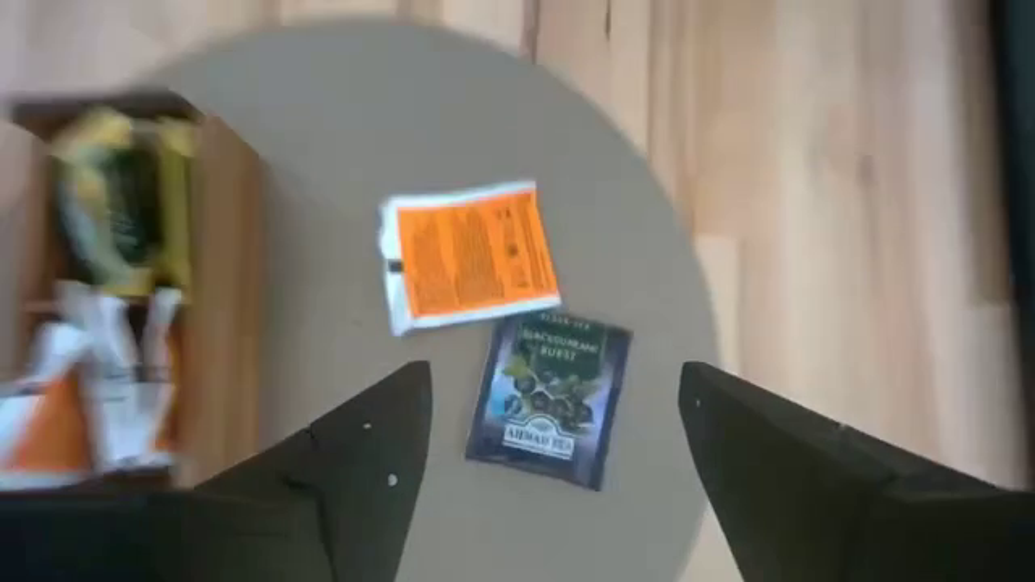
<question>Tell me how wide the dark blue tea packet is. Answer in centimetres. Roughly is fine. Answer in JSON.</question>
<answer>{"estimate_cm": 6}</answer>
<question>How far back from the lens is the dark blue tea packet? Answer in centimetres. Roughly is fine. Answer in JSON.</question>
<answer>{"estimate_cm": 25}</answer>
